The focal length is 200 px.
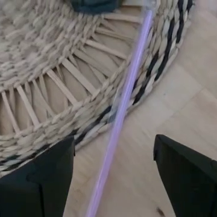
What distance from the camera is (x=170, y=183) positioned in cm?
8.9

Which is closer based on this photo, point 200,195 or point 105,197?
point 200,195

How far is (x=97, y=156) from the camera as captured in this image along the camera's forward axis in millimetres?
140

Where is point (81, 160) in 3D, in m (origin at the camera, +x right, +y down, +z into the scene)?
(-0.020, 0.038, 0.141)

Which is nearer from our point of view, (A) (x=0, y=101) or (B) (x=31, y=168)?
(B) (x=31, y=168)

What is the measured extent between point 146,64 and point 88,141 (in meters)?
0.07

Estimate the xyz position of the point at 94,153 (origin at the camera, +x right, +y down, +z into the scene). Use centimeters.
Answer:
(-1.1, 3.3, 14.1)

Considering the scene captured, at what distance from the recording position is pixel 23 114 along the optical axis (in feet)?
0.49

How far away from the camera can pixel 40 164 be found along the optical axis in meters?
0.07

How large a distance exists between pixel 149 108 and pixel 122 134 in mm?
27

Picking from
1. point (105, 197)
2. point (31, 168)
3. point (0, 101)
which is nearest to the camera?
point (31, 168)

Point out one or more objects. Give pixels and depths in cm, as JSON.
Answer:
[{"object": "pink utensil", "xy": [125, 103], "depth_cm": 14.4}]

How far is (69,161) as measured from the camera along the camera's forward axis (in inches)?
3.55

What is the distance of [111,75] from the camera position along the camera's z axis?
149 millimetres

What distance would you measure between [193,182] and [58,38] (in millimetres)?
141

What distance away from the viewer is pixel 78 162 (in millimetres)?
140

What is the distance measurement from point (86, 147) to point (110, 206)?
0.04 m

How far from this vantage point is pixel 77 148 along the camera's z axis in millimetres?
142
